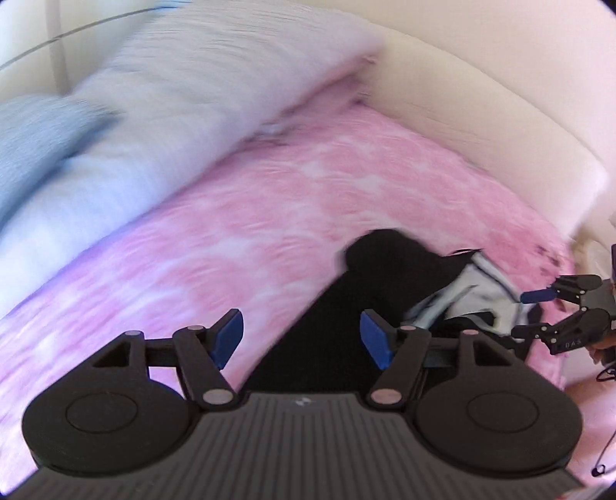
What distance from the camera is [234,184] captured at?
51.9 centimetres

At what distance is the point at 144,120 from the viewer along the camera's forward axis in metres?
0.420

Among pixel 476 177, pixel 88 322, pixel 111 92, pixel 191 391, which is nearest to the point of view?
pixel 191 391

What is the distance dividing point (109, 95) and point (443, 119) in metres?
0.895

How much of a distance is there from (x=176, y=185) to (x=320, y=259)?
273mm

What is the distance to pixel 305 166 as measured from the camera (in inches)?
22.92

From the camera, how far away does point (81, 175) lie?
1.110 ft

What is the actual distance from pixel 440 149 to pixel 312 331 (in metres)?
0.674

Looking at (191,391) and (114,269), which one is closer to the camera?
(191,391)

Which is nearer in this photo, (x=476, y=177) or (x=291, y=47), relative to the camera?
(x=291, y=47)

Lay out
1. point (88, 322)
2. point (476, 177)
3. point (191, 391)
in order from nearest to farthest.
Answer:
point (191, 391)
point (88, 322)
point (476, 177)

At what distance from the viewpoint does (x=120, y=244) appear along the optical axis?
40.0 centimetres

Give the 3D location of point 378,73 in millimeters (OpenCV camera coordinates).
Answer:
(235, -559, 761)

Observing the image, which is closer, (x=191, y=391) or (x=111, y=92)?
(x=191, y=391)

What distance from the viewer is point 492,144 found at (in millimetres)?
674

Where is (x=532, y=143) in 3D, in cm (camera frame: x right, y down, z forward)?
(66.1, -30.8, 58.6)

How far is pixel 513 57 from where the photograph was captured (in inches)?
19.31

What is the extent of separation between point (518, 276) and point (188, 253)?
63.2cm

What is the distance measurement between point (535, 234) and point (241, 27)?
912 mm

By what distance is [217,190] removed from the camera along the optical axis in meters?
0.505

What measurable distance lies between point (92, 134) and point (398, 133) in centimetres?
75.9

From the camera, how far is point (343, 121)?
2.407ft

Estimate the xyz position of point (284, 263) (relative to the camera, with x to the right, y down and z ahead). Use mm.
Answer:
(-30, 21, 428)
